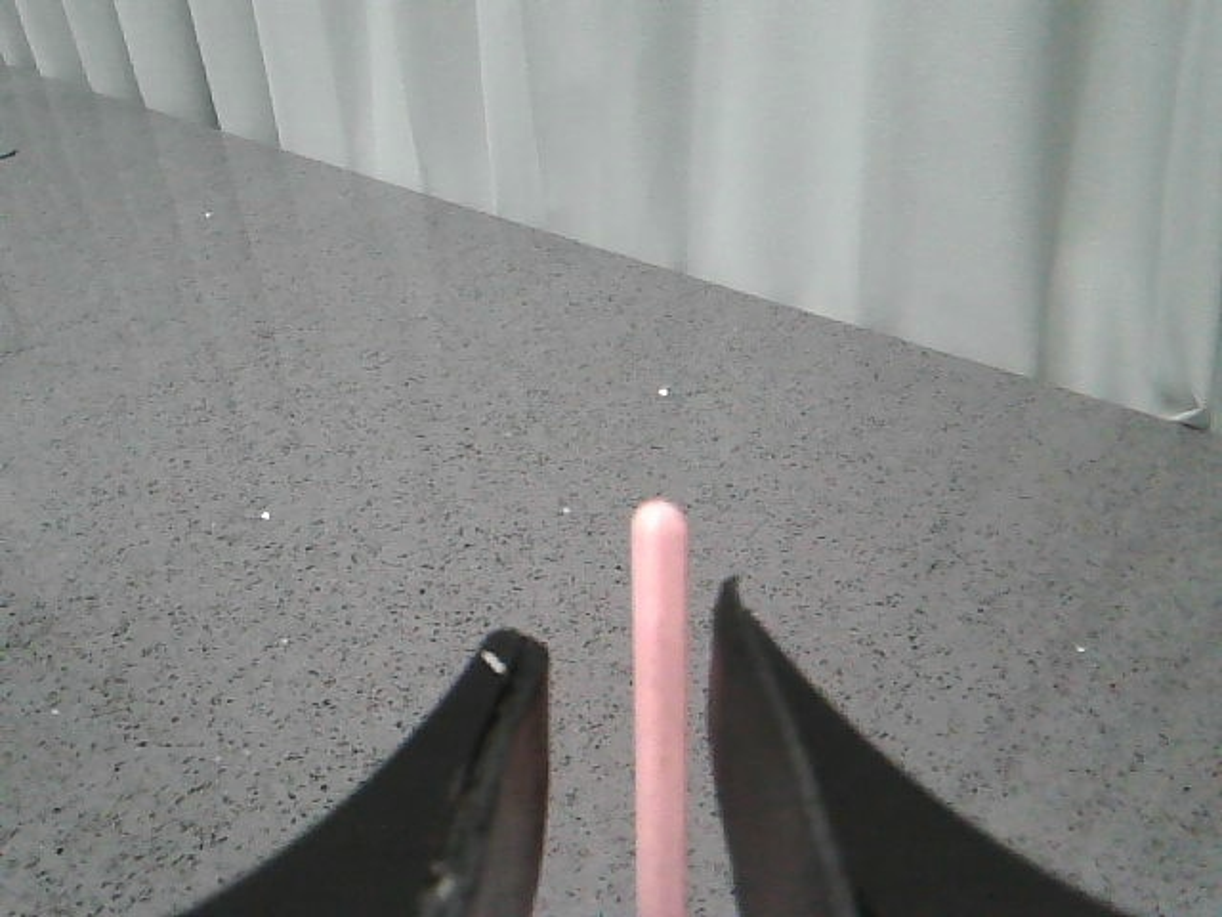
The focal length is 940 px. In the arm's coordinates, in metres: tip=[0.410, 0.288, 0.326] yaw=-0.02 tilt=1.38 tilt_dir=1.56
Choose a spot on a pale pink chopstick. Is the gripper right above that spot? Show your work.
Pale pink chopstick: pixel (659, 526)
Where the gripper would land: below the image
Error right in the image ~ 0.005 m
Error up in the image ~ 0.030 m
Image right, in the arm's axes = (cos(yaw), sin(yaw)) = (cos(-0.02), sin(-0.02)) = (1.000, -0.020)
Image up, in the arm's axes = (-sin(yaw), cos(yaw)) = (0.020, 1.000)
Move = error right * image right + error up * image up = 0.005 * (1.000, -0.020) + 0.030 * (0.020, 1.000) = (0.006, 0.030) m
Target = tip + move = (0.410, 0.288) + (0.006, 0.030) = (0.416, 0.318) m
Distance to move = sqrt(0.006**2 + 0.030**2) = 0.031 m
Lined up (within 0.02 m)? 0.031 >= 0.02, so no
